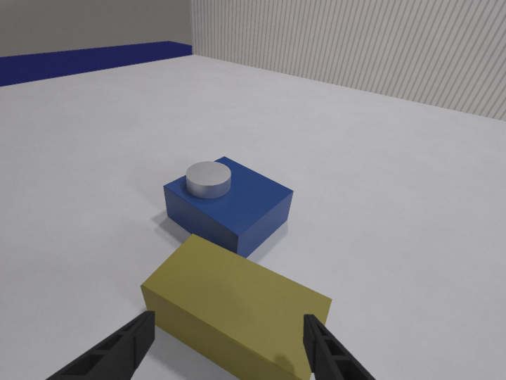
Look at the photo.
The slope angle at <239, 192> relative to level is 0°.
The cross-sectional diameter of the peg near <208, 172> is 4.0 centimeters.
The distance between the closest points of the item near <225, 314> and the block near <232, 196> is 1.9 centimeters.
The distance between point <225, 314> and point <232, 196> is 11.0 centimeters.
